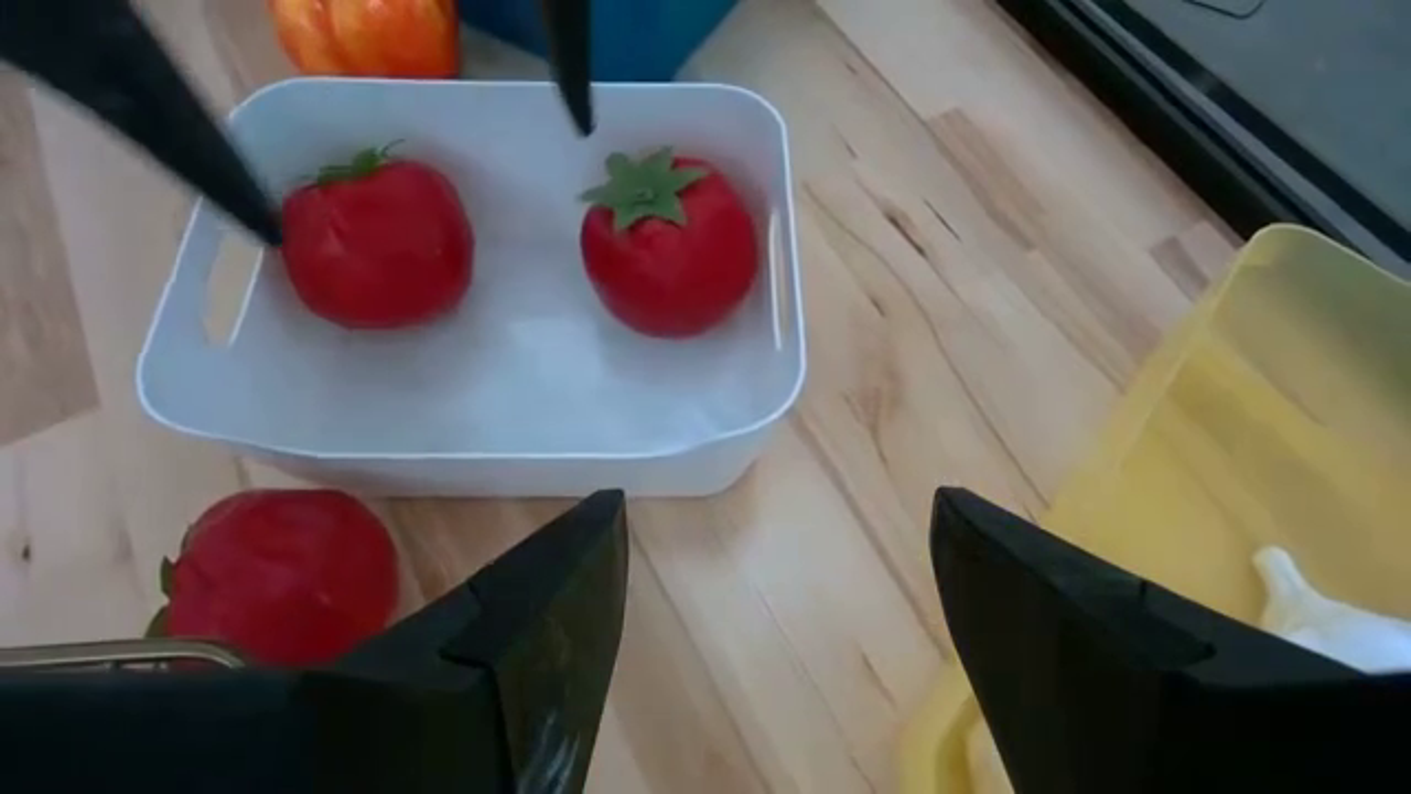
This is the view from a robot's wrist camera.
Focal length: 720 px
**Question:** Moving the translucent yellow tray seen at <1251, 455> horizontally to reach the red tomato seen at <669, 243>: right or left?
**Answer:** left

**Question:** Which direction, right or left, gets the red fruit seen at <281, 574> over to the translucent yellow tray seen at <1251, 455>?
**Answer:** right

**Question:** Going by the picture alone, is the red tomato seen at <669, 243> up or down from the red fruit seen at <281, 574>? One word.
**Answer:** up

